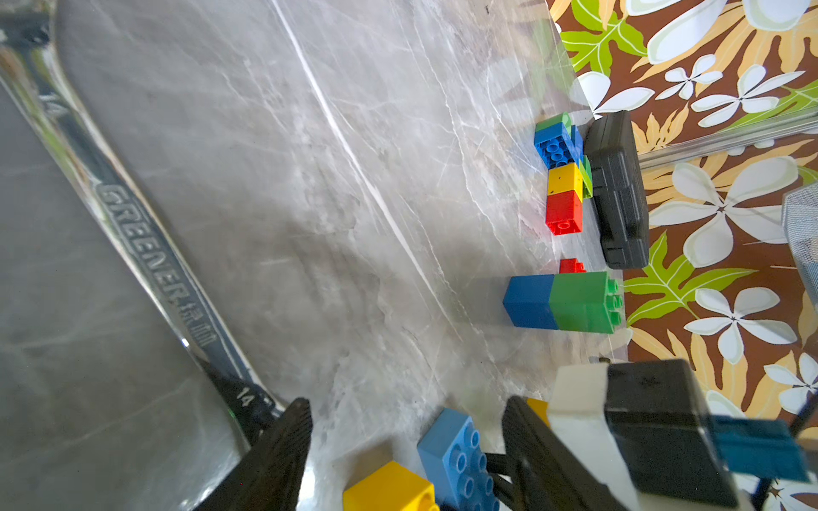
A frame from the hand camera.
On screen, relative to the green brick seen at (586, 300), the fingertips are lower.
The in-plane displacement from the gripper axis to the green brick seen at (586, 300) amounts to 0.133 metres right and 0.037 metres down.
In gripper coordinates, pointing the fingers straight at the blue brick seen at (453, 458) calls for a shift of 0.025 metres right and 0.075 metres down.
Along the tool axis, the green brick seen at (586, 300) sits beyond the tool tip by 0.112 metres.
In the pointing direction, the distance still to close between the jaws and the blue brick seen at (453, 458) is 0.029 metres.
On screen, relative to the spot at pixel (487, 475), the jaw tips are higher.
